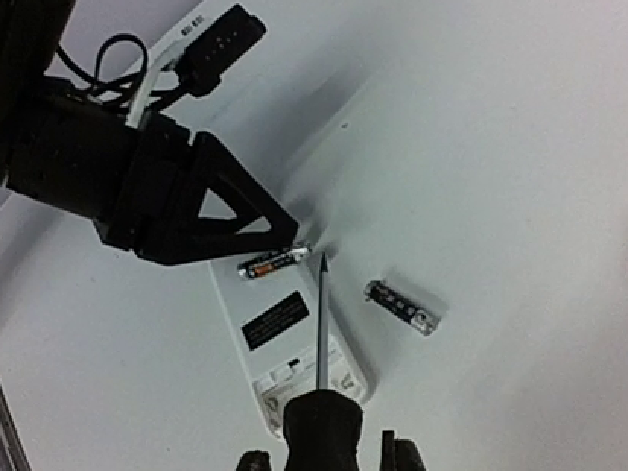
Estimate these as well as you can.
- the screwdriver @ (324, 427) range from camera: 99 millimeters
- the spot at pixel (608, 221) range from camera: 236 millimeters
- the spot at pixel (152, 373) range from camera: 310 millimeters
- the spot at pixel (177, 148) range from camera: 243 millimeters
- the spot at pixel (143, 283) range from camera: 358 millimeters
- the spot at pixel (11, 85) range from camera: 189 millimeters
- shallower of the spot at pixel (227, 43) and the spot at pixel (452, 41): the spot at pixel (227, 43)
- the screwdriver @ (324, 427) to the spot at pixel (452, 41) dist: 327 millimeters
